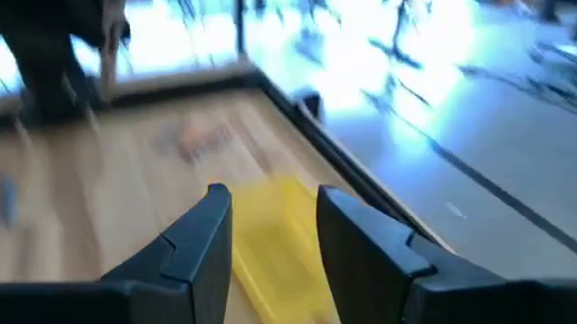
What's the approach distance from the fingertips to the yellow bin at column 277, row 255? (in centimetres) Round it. The axial distance from the jaws to the yellow bin is 25 cm.
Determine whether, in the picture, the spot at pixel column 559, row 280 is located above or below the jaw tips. In the picture, the spot at pixel column 559, row 280 is below the jaw tips.
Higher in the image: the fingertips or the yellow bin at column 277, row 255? In the image, the fingertips appear higher than the yellow bin at column 277, row 255.
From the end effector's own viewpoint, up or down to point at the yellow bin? As shown by the wrist cam, the gripper reaches the yellow bin in aim by moving down.
